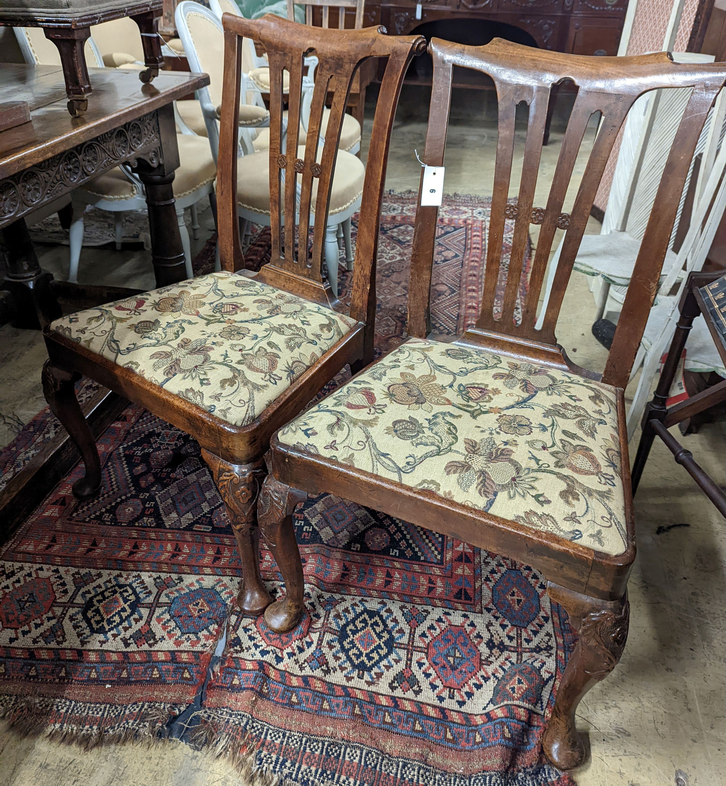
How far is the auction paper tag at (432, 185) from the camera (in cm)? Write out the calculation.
Edges: (433, 166), (430, 206)
Physical size ≈ 8.2 cm
Size in the image = √((433 - 430)² + (206 - 166)²) = 40 px
Focal length ≈ 620 px
Depth = focal length × physical size / size in the image = 620 × 8.2 / 40 = 127.1 cm
